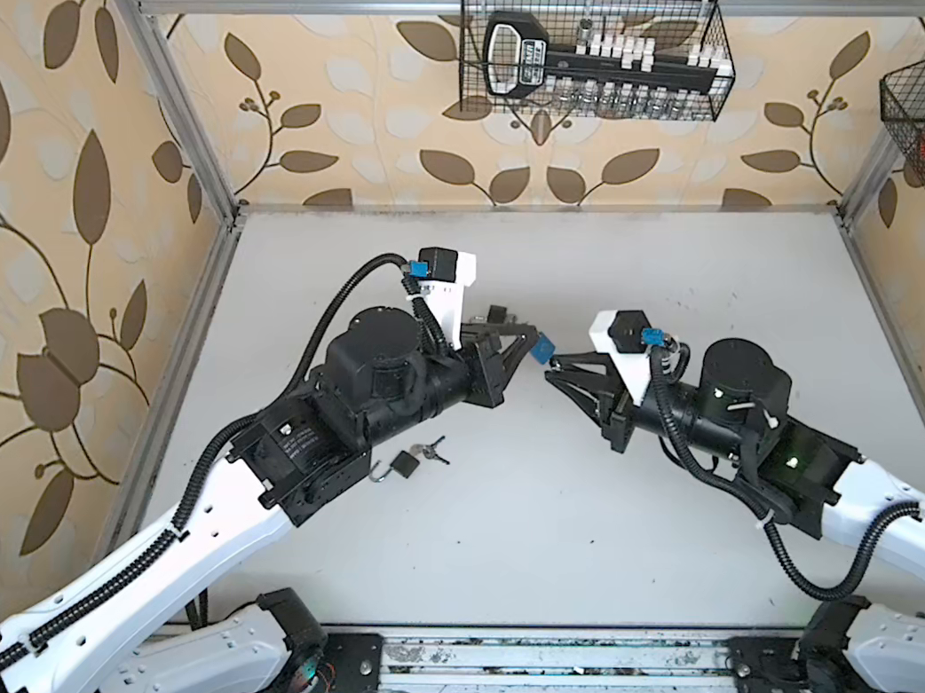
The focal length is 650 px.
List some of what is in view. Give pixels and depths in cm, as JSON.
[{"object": "black socket set holder", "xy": [520, 57], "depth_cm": 85.8}, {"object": "back wire basket", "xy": [537, 43], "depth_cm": 84.0}]
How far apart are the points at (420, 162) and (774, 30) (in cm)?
61.8
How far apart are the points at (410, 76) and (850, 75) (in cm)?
70.4
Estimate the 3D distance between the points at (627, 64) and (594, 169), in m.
0.369
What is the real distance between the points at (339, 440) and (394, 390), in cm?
5.8
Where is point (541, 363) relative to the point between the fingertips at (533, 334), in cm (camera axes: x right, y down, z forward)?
0.8, 3.1, 0.7
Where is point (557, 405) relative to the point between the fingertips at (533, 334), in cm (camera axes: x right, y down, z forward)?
2.6, 7.7, 2.0
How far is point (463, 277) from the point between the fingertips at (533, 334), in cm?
10.8
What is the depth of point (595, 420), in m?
0.661
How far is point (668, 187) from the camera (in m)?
1.223
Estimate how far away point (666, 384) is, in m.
0.628
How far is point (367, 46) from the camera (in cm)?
101.0
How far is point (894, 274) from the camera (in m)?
1.159
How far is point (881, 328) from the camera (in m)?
1.064
